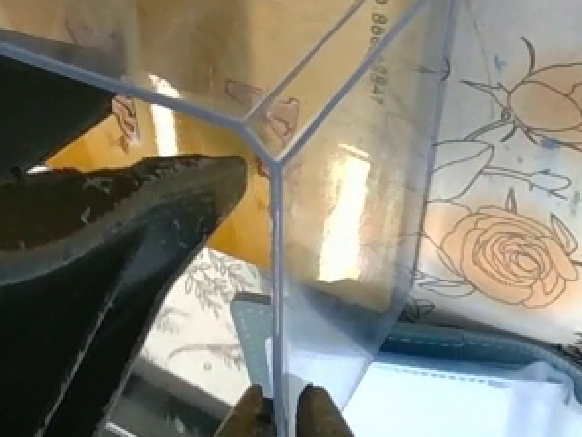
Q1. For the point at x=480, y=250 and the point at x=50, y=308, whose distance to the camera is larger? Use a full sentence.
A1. Measured from the camera, the farther of the point at x=480, y=250 and the point at x=50, y=308 is the point at x=480, y=250.

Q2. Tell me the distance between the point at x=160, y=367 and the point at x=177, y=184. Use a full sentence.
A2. The actual distance between the point at x=160, y=367 and the point at x=177, y=184 is close to 15.2 cm.

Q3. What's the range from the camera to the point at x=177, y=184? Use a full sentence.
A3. The point at x=177, y=184 appears at a camera distance of 15.0 cm.

